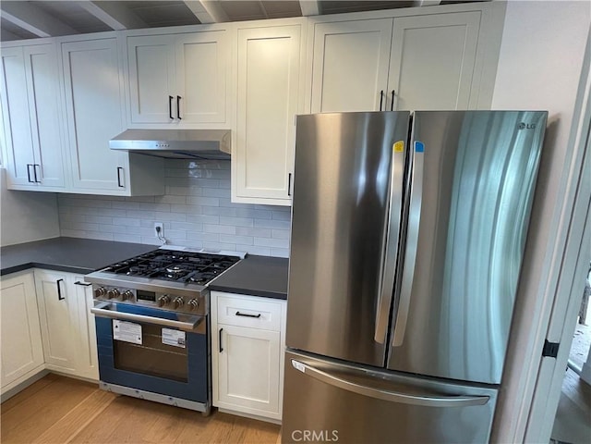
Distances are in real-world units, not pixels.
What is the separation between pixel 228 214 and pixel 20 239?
5.99 feet

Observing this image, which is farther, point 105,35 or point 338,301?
point 105,35

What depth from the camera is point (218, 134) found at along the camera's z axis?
5.49 ft

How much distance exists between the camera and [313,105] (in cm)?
158

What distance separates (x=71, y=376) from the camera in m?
2.06

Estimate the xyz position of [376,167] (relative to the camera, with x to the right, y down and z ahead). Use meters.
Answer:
(0.33, -0.22, 1.07)

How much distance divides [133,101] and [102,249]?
1.23 meters

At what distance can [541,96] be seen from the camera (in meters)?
1.03

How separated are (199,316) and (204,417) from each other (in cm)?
78

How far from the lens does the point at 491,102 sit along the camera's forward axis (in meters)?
1.39

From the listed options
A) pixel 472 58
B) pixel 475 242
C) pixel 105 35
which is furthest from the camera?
pixel 105 35

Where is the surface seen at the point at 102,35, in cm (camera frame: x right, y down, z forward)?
(-131, -126, 178)

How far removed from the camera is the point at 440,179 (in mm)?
1025

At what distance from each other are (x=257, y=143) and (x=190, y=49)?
0.74 meters

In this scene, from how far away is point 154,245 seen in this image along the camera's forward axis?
2.33 m

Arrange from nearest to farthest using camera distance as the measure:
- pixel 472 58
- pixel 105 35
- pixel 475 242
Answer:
pixel 475 242
pixel 472 58
pixel 105 35

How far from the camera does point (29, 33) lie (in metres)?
2.12

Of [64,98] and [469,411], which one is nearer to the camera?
[469,411]

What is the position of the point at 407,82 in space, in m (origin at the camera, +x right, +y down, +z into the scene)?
(0.62, -0.77, 1.46)

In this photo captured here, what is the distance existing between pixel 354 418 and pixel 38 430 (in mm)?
1966

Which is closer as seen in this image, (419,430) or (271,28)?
(419,430)

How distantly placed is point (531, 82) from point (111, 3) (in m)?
2.29

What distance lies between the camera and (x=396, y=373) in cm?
117
